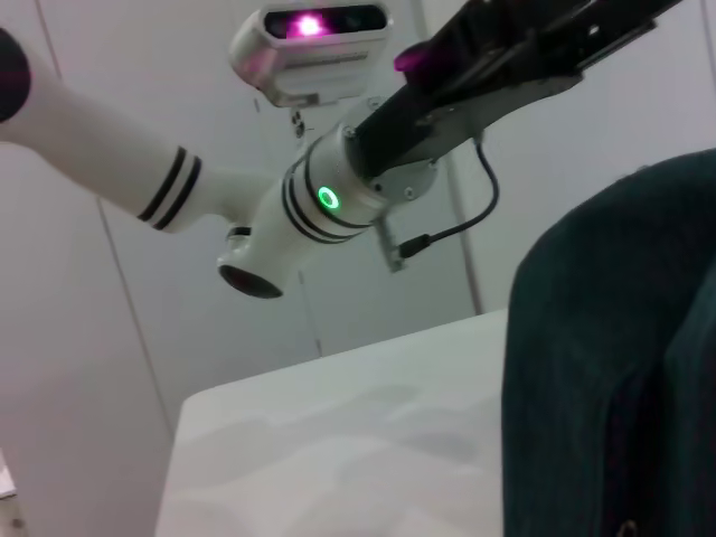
[INFO] distance from the surface at (x=132, y=263) to the surface at (x=349, y=312): 42 cm
[INFO] which farther the surface at (x=467, y=247) or the surface at (x=629, y=54): The surface at (x=467, y=247)
[INFO] the surface at (x=244, y=454) distance from lens: 52 cm
